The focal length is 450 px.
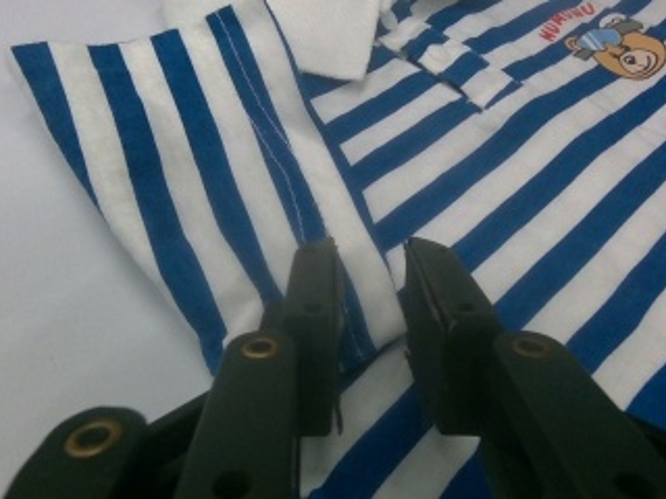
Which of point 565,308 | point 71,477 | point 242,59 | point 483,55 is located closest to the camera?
point 71,477

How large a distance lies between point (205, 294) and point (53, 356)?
0.036m

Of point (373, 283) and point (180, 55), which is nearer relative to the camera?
point (373, 283)

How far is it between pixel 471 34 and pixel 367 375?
5.63 inches

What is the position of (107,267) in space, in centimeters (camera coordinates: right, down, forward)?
(-5.7, 0.4, 11.2)

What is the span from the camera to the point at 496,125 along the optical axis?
0.489 feet

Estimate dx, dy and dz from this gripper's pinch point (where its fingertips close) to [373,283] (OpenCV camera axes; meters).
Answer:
(0.000, 0.000, -0.017)

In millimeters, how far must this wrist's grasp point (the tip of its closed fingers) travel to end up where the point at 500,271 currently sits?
38

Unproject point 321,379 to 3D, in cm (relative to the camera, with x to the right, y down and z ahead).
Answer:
(-0.2, 2.0, 7.1)

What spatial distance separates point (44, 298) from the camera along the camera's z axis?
0.107m

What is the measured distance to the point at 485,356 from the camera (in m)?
0.070

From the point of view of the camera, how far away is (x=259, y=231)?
0.391 ft

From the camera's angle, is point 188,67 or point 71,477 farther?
point 188,67

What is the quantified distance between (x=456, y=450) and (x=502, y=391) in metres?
0.033

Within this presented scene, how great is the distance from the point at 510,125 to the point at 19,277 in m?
0.150

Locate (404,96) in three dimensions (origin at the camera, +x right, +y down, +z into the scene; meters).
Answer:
(0.024, -0.051, 0.152)

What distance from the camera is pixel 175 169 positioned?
0.408ft

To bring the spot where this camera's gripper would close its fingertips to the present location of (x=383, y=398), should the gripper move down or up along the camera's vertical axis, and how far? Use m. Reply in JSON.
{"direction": "down", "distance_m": 0.023}

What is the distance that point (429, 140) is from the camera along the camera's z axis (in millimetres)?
143

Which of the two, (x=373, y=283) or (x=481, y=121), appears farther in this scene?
(x=481, y=121)

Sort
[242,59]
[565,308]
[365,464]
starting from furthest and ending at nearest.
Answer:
[242,59]
[565,308]
[365,464]

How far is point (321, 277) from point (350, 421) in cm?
3.7

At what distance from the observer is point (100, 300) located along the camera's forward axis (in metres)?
0.108

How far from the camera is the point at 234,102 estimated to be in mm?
134

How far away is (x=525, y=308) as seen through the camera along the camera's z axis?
4.61 inches

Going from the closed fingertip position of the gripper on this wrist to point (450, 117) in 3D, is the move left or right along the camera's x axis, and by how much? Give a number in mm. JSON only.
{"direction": "right", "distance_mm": 30}
